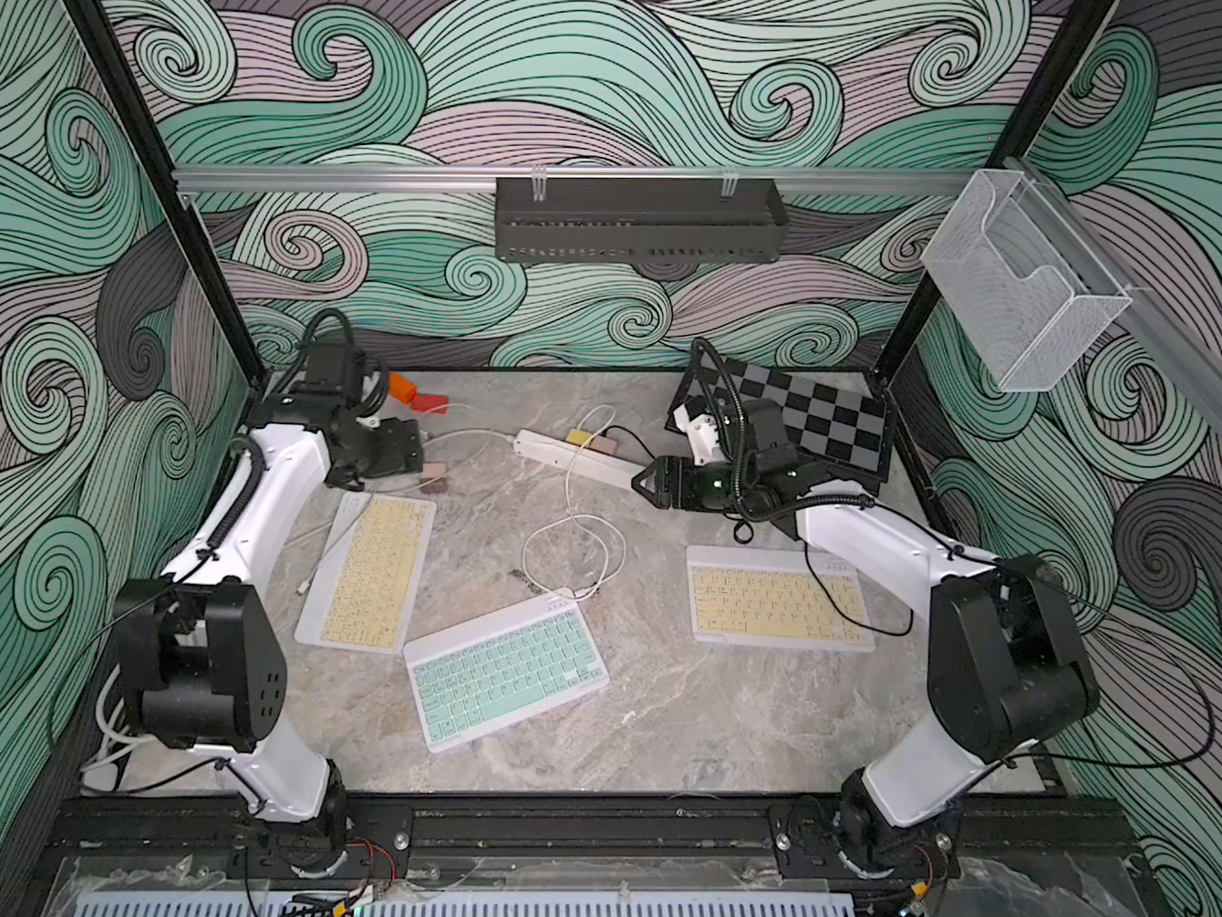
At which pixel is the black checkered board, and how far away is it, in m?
(841, 424), 1.108 m
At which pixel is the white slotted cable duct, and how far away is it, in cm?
(98, 915), 70.9 cm
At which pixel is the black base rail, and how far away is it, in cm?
(602, 828), 77.0 cm
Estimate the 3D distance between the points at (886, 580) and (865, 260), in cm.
72.7
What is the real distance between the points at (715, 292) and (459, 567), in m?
0.640
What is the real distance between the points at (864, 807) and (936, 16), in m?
0.926
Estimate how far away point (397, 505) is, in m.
1.040
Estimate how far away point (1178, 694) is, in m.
0.709
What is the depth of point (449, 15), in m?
0.830
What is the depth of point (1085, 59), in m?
0.826
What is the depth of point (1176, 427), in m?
0.711
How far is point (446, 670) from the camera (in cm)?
87.9
